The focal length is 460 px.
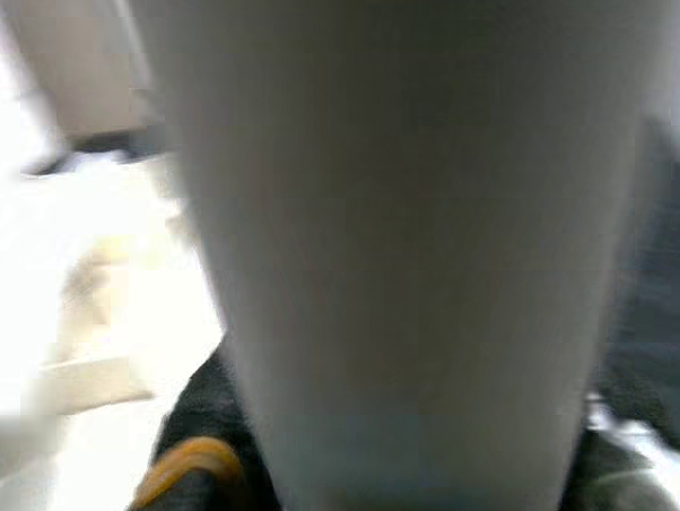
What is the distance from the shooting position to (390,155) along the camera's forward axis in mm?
47

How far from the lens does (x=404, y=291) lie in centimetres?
5.2

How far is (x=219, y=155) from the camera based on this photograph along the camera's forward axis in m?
0.05

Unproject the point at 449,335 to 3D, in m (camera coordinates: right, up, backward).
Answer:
(0.013, -0.009, -0.054)

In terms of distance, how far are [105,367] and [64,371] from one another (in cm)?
2.4

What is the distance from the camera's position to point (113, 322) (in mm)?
312

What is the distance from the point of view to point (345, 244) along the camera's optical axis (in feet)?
0.17

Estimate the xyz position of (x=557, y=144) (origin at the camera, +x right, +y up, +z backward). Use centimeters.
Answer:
(2.2, 1.1, -4.6)

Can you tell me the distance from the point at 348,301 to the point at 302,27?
2.9 cm

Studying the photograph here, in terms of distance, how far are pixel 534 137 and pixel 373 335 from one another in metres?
0.03

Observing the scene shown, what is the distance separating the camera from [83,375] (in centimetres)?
27.2

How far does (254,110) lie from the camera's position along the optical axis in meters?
0.05

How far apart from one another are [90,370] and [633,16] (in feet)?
1.00

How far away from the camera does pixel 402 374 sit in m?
0.06

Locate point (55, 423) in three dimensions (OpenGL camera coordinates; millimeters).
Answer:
(-152, -90, -248)

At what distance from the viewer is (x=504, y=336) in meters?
0.05

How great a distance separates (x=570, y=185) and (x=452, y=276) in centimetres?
1.6

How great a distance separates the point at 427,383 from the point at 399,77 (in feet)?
0.12
